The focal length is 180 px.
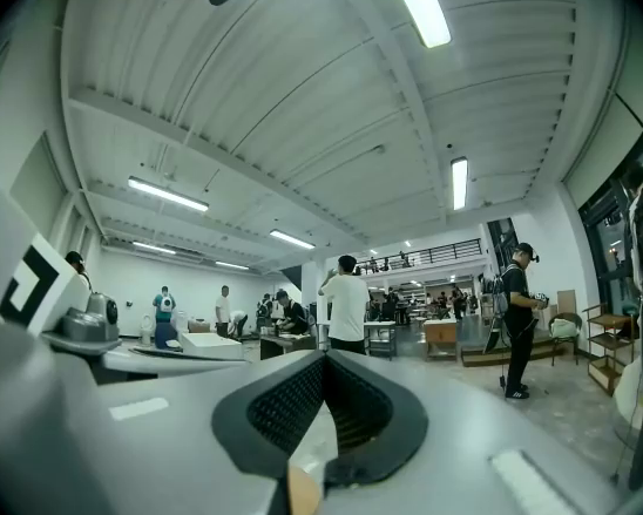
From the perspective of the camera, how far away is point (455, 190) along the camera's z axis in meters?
1.875

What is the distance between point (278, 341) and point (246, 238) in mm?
2517

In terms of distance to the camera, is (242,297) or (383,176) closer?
(383,176)

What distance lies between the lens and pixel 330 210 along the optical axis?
311.6 centimetres

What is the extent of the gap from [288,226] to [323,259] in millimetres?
1451

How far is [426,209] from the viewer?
9.847 ft

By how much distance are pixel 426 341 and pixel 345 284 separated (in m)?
2.341

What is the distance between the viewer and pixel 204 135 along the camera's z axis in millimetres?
1489

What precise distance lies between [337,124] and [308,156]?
1.746ft

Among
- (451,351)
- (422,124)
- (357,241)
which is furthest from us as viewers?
(357,241)

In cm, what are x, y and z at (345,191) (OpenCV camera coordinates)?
(36.3, -100.5, 260.5)

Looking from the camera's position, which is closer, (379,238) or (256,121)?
(256,121)

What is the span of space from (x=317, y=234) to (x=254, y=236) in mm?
1491

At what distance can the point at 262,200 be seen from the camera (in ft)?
9.021

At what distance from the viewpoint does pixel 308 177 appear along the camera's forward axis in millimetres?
2289

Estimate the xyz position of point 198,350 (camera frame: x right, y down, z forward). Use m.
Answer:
(-1.795, 1.336, 2.117)

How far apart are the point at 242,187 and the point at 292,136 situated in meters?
1.161

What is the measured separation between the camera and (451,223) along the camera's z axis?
314.4cm

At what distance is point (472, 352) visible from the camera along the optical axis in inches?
90.85

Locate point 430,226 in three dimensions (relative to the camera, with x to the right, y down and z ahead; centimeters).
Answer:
(233.7, -67.1, 343.9)

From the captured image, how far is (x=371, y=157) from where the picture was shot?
1940mm

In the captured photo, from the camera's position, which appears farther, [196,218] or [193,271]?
[193,271]

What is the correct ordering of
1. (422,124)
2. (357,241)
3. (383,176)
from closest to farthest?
1. (422,124)
2. (383,176)
3. (357,241)
